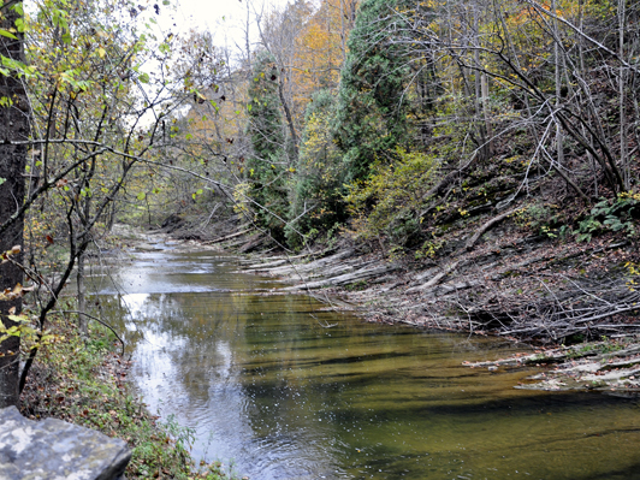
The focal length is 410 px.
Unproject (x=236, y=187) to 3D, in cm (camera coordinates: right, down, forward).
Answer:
(-77, -49, 372)

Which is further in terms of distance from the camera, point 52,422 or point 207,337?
point 207,337

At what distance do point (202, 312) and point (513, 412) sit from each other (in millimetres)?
9147

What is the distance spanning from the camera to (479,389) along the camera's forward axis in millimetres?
6374

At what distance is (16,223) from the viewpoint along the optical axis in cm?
354

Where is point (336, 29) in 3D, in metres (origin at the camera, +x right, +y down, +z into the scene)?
(1.11, -14.56, 28.20)

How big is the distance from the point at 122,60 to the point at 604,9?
1337 cm

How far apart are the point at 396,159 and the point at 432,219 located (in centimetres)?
281

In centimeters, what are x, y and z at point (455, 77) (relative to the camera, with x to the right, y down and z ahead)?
(567, -682, 1727)

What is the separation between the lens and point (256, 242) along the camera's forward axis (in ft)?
84.5

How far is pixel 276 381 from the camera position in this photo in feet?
23.5

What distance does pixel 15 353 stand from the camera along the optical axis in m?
3.47

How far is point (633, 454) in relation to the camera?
4435 mm

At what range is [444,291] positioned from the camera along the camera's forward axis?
11.0 m

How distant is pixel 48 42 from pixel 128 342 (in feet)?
21.7

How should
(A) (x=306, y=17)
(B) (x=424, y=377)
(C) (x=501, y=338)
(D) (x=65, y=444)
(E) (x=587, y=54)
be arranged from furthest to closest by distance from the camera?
(A) (x=306, y=17) > (E) (x=587, y=54) > (C) (x=501, y=338) > (B) (x=424, y=377) > (D) (x=65, y=444)

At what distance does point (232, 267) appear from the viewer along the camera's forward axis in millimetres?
21215

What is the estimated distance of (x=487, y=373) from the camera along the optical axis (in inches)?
276

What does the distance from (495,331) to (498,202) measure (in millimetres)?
5304

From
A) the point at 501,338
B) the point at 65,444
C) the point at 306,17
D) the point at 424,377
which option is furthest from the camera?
the point at 306,17

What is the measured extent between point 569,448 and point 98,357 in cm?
739

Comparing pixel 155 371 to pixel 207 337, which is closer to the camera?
pixel 155 371

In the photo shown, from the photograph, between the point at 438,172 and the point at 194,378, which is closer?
the point at 194,378
